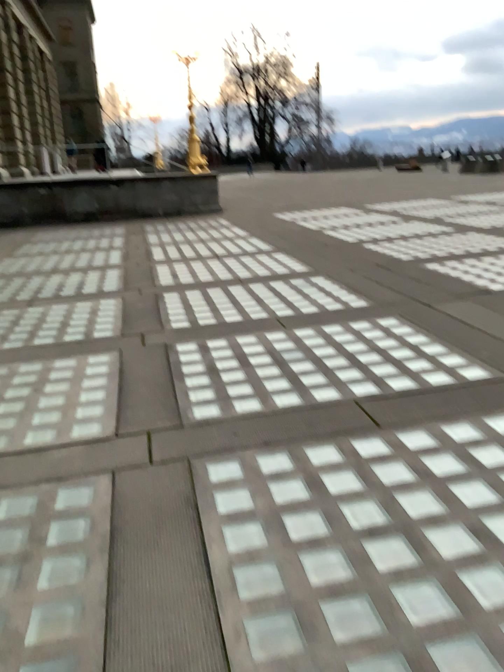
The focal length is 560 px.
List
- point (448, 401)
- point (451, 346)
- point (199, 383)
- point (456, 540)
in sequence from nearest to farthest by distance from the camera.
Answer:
point (456, 540), point (448, 401), point (199, 383), point (451, 346)

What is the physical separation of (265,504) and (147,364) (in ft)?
6.77

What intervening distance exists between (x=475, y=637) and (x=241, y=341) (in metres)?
3.01

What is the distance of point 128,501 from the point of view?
8.80 feet

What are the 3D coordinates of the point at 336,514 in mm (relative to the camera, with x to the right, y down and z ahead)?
(359, 783, 2363)

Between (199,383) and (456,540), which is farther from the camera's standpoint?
(199,383)

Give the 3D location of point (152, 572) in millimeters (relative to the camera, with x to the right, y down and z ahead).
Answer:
(-385, 951, 2188)

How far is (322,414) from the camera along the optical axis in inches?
134

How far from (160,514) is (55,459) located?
31.6 inches

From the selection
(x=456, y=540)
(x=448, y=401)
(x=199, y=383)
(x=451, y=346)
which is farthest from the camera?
(x=451, y=346)

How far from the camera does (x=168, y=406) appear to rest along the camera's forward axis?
3.73 meters

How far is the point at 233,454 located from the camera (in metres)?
3.05

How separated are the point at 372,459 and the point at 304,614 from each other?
3.69 feet

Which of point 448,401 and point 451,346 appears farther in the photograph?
point 451,346

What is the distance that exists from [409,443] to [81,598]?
1.84m

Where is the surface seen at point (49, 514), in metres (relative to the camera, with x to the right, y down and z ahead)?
(-0.94, 0.87, 2.62)

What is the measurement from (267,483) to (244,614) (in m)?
0.83

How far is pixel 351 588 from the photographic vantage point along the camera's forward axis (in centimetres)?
200

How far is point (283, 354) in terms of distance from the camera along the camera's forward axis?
170 inches

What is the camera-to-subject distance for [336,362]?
421cm

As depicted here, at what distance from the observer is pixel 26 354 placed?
462 centimetres

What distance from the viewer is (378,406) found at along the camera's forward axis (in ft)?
11.5
